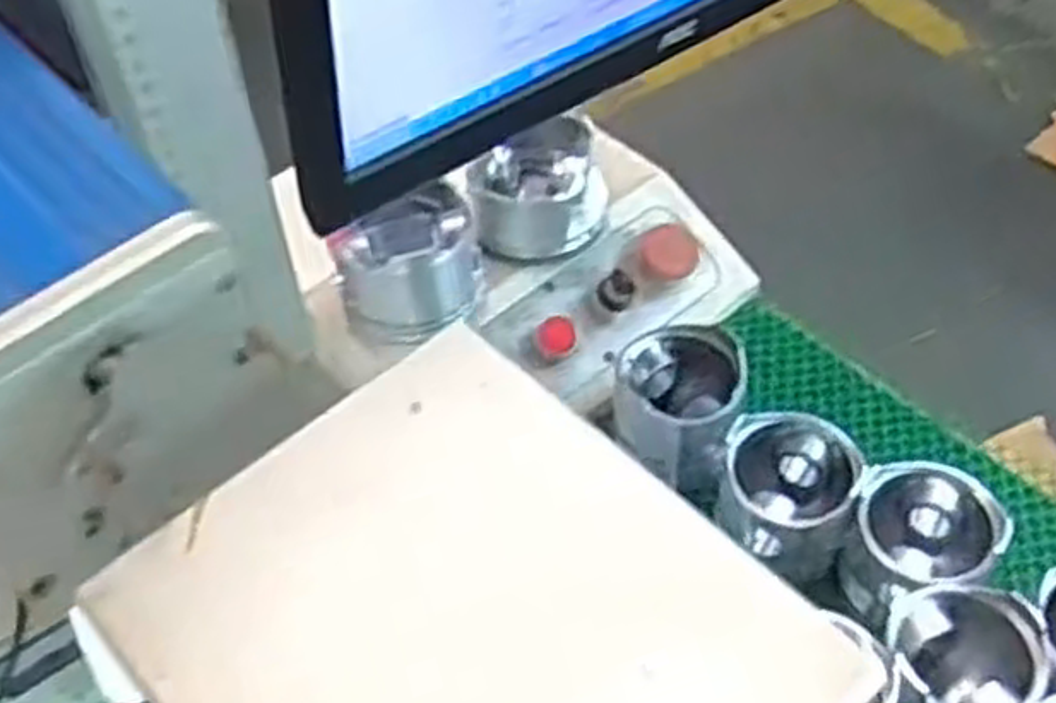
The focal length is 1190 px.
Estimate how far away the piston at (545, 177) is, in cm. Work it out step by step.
Edge pixels: (523, 131), (554, 259)
Actual size ≈ 8.7 cm
Size in pixels = √((554 - 523)² + (259 - 131)²) = 132 px
Depth = focal length · actual size / size in pixels = 1190 · 8.7 / 132 = 78.4 cm
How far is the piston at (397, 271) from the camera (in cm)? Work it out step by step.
Edge pixels: (341, 298), (476, 230)
Actual size ≈ 9.3 cm
Size in pixels = √((476 - 341)² + (298 - 230)²) = 151 px
Depth = focal length · actual size / size in pixels = 1190 · 9.3 / 151 = 73.3 cm
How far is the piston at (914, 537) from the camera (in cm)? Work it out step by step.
Edge pixels: (838, 585), (999, 502)
Actual size ≈ 9.8 cm
Size in pixels = √((999 - 838)² + (585 - 502)²) = 181 px
Depth = focal length · actual size / size in pixels = 1190 · 9.8 / 181 = 64.4 cm
